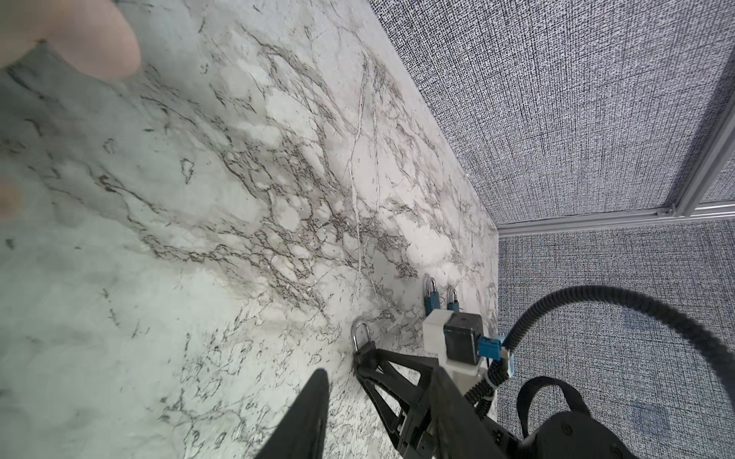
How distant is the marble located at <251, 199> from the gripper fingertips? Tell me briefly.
Right now, the marble located at <251, 199> is 17.7cm from the gripper tips.
